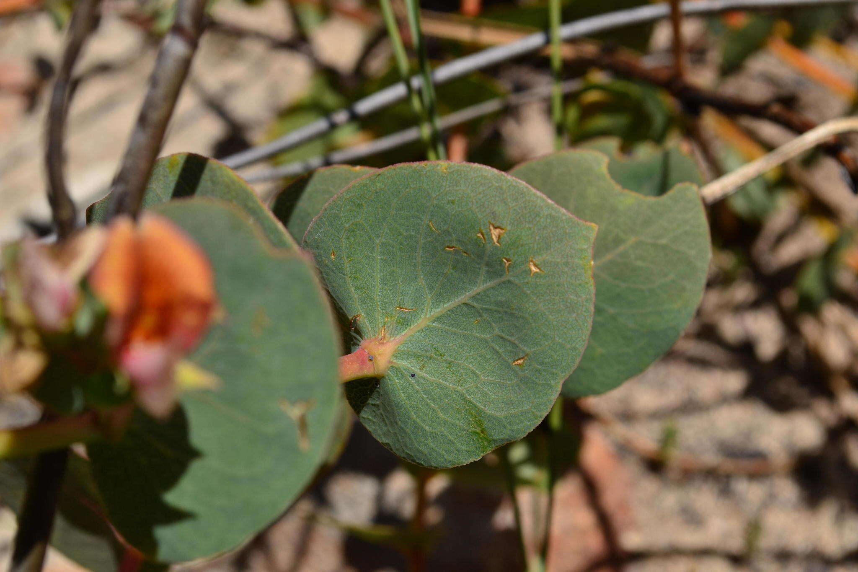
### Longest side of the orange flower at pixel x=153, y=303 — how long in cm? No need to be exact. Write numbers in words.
Two centimetres.

